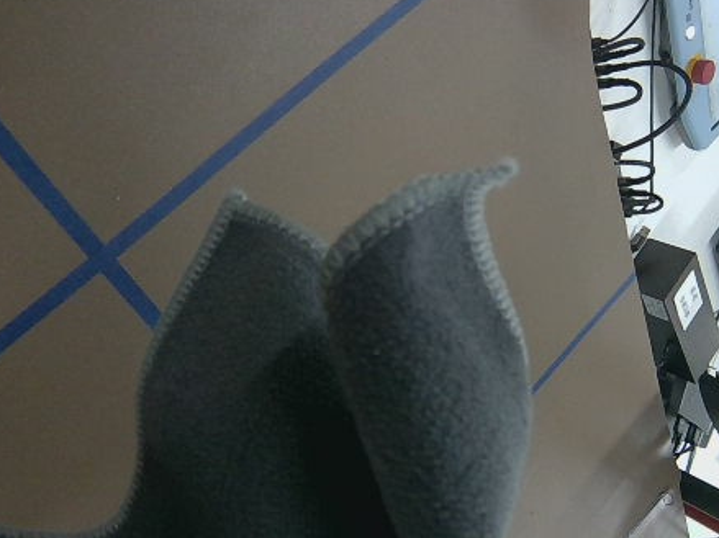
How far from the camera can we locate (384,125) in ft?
1.638

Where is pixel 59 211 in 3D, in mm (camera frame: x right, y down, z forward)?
(-147, -28, 385)

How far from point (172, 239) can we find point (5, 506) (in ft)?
0.547

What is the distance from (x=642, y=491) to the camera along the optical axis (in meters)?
0.984

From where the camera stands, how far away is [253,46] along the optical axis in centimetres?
42.3

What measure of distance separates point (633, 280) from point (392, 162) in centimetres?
38.6

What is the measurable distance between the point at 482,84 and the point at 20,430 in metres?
0.370

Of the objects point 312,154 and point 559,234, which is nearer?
point 312,154

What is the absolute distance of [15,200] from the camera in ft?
1.215

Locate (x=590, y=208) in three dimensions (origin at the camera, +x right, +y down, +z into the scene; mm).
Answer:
(212, -56, 688)

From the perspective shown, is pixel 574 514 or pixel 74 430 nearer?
pixel 74 430

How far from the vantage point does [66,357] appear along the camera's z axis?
411 mm

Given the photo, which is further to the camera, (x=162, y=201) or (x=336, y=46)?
(x=336, y=46)

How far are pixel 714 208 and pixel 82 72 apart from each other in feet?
3.050

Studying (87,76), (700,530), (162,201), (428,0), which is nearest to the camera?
(87,76)

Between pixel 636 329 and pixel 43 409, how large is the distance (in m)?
0.627

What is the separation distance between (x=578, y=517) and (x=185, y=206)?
2.174ft

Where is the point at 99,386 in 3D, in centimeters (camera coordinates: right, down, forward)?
(-14.3, 6.5, 42.9)

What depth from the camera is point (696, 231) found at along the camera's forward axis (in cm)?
103.9

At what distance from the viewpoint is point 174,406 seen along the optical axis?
0.632ft

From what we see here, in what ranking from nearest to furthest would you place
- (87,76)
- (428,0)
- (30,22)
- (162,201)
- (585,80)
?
(30,22) → (87,76) → (162,201) → (428,0) → (585,80)

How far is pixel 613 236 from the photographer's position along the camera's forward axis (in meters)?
0.730

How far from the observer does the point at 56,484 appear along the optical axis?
431mm
